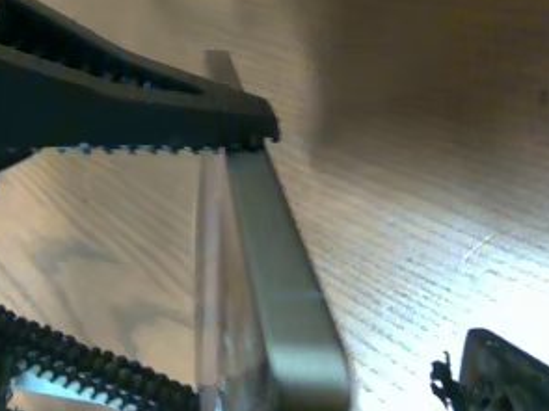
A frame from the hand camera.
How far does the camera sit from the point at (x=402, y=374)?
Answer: The point at (x=402, y=374) appears at a camera distance of 23.8 centimetres.
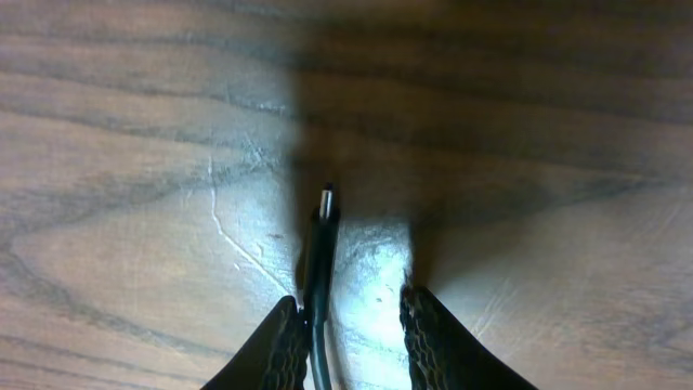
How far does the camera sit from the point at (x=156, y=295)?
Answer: The point at (x=156, y=295) appears at a camera distance of 10.8 centimetres.
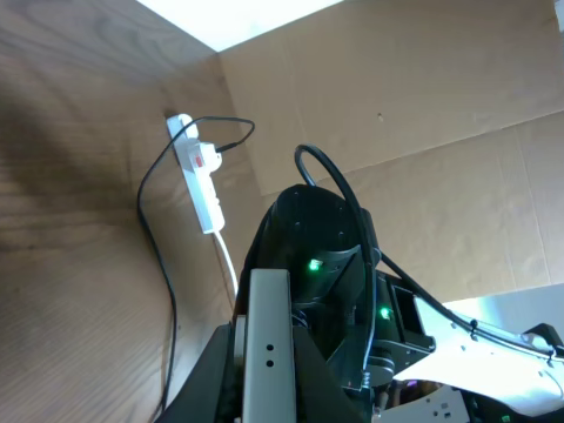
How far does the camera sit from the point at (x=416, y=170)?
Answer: The point at (x=416, y=170) appears at a camera distance of 95.2 centimetres.
